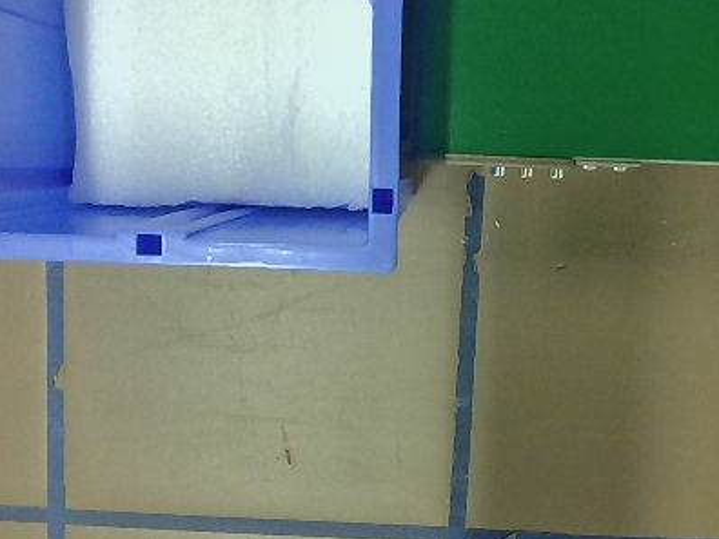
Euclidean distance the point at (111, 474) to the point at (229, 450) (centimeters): 7
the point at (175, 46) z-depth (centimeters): 45
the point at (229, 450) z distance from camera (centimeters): 51
